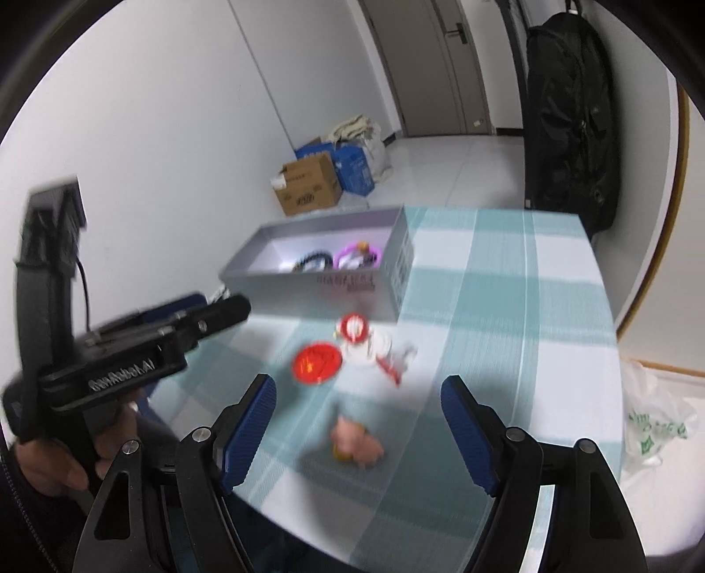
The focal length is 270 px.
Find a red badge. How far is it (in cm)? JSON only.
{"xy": [319, 361], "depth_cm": 21.8}
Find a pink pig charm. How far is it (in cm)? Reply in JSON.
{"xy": [353, 444], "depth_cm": 14.8}
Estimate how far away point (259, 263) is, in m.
0.317
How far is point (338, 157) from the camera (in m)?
1.219
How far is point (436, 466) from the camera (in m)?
0.140
